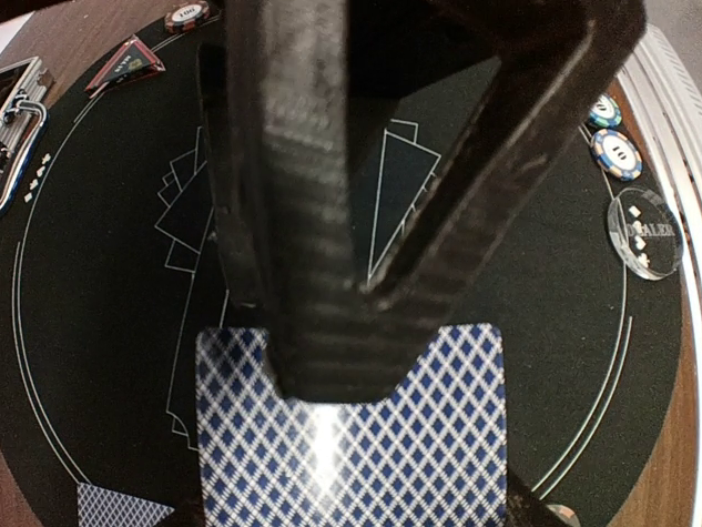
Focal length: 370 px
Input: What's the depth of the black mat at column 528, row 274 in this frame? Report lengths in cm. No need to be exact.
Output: Roughly 17 centimetres
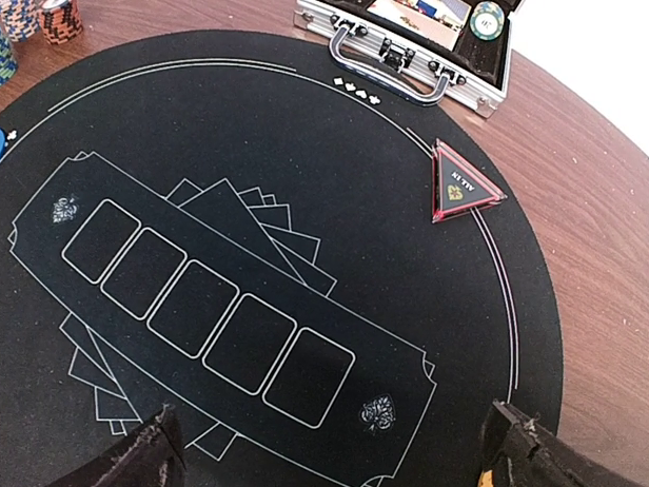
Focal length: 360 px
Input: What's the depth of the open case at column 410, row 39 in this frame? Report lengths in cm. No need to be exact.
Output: Roughly 27 centimetres
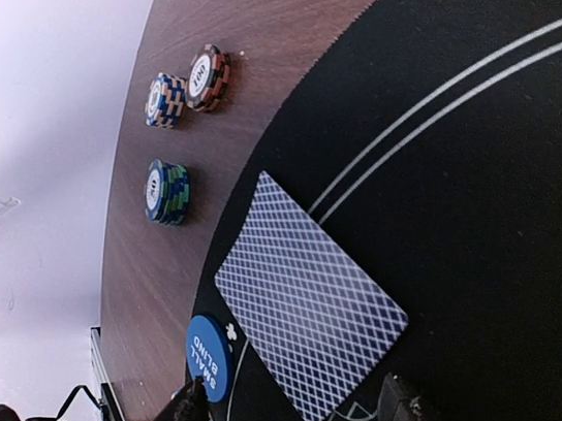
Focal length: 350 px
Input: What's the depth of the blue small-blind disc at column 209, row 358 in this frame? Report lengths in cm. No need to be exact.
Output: Roughly 17 centimetres
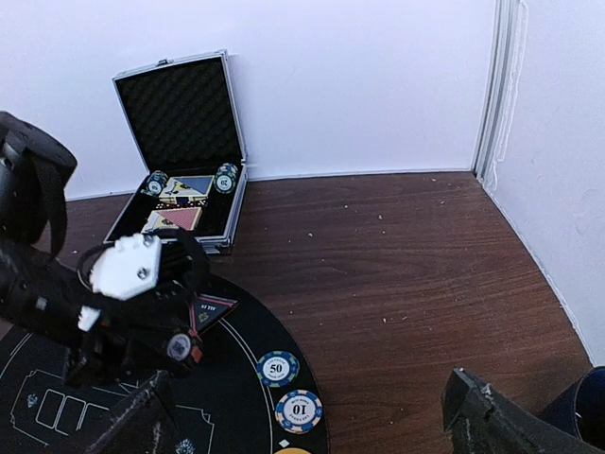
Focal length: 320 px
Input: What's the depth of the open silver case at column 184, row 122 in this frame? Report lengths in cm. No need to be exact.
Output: Roughly 51 centimetres
